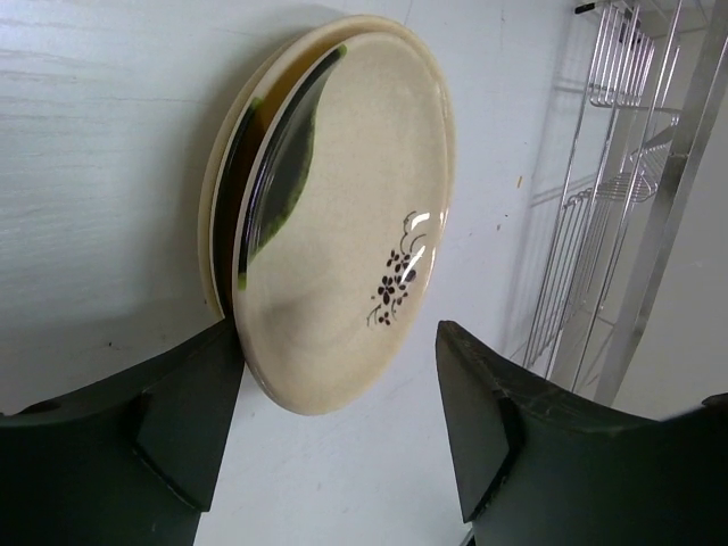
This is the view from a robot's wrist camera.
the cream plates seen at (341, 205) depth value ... 0.186 m.
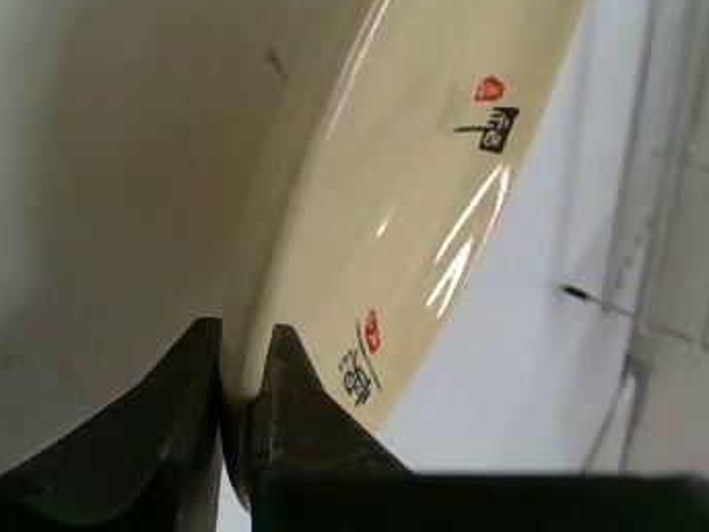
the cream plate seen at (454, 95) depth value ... 0.205 m.
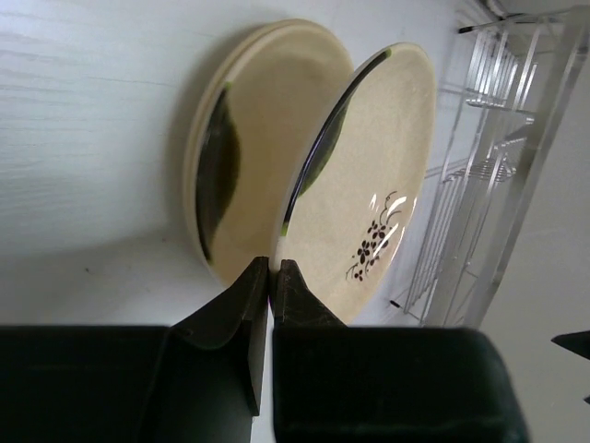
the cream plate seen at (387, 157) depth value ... 0.209 m.
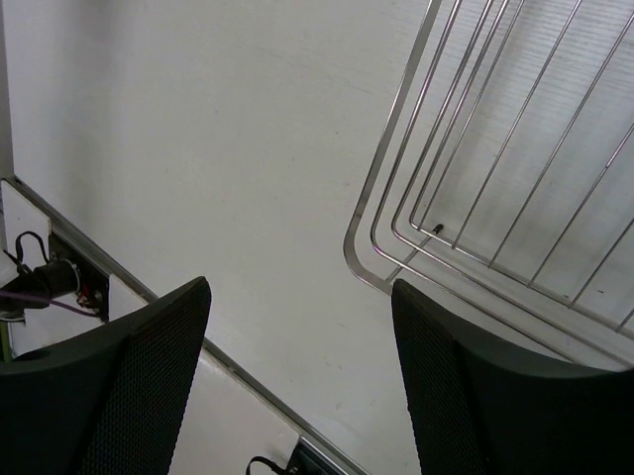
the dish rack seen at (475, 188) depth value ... 0.308 m.
